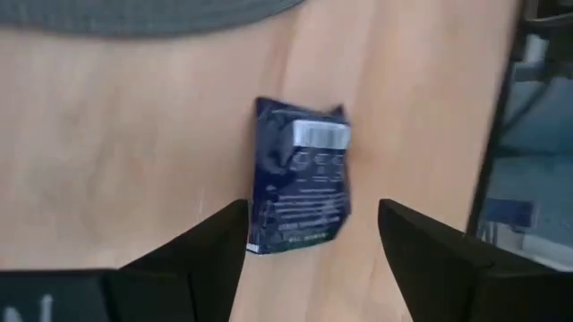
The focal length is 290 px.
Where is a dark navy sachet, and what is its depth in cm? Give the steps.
Pixel: (301, 196)
Edge pixels: (297, 247), (306, 108)
Apparent size = √((306 − 297)² + (247 − 108)²) = 139 px
Real size ≈ 6.7 cm
Depth = focal length × real size / apparent size = 290 × 6.7 / 139 = 14.0 cm
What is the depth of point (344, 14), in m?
0.151
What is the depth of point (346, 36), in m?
0.153
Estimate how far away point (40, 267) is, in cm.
10.1
